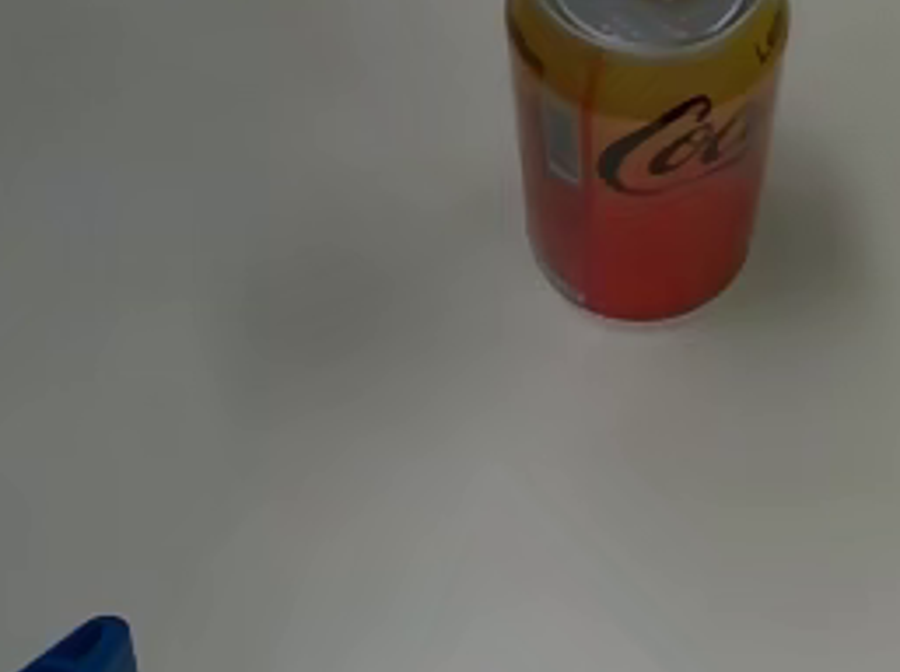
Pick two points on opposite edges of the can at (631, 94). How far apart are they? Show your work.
Physical span ≈ 6.0 cm
Endpoints: (516, 94), (775, 94)
Apparent span = 775 - 516 = 259 px
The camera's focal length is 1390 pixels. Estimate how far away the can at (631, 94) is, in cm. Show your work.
Depth = focal length × physical span / apparent span = 1390 × 6.0 / 259 = 32.2 cm
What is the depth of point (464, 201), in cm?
41.1
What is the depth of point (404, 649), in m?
0.344
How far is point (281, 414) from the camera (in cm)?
37.1
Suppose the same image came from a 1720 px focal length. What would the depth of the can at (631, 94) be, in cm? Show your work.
Depth = focal length × physical span / apparent span = 1720 × 6.0 / 259 = 39.8 cm
